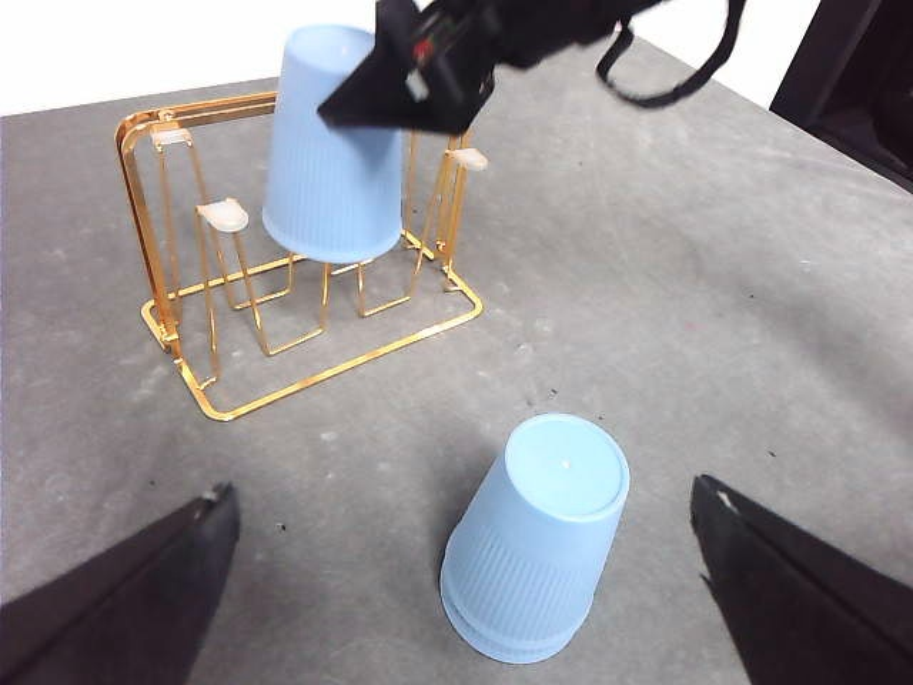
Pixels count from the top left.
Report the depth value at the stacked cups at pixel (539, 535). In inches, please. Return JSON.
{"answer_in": 11.0}
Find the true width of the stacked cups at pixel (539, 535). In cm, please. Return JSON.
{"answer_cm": 7.4}
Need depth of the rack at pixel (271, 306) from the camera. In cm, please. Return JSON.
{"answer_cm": 50.0}
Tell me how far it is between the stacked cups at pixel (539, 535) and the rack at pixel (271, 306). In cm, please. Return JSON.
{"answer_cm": 30.7}
